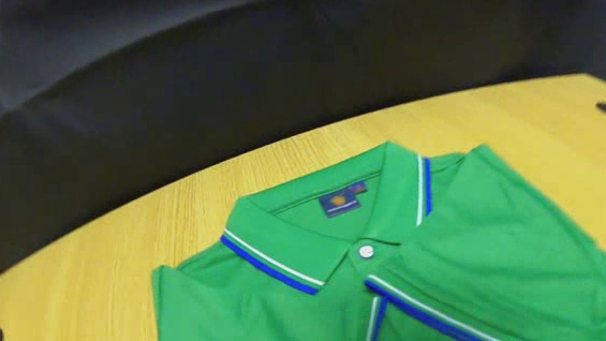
**Question:** What's the depth of the surface at (305, 186) in this frame?
Options: 15.7 cm | 29.7 cm
**Answer:** 29.7 cm

**Question:** I want to know how far the surface at (255, 243) is from the camera.
Options: 85.6 cm | 13.4 cm | 46.1 cm | 24.8 cm
**Answer:** 24.8 cm

**Question:** Any idea how far the surface at (206, 106) is from the surface at (326, 287)?
Options: 11.7 cm | 54.8 cm | 25.3 cm
**Answer:** 25.3 cm

**Question:** What's nearer the camera in this picture, the surface at (326, 287) or the surface at (275, 108)?
Options: the surface at (275, 108) | the surface at (326, 287)
**Answer:** the surface at (326, 287)

**Question:** Range to the surface at (206, 106)?
Options: 54.4 cm | 35.4 cm
**Answer:** 35.4 cm

**Question:** What's the additional depth of the surface at (95, 215) compared with the surface at (367, 290)?
Options: 32.6 cm | 10.1 cm | 58.5 cm | 18.1 cm
**Answer:** 18.1 cm

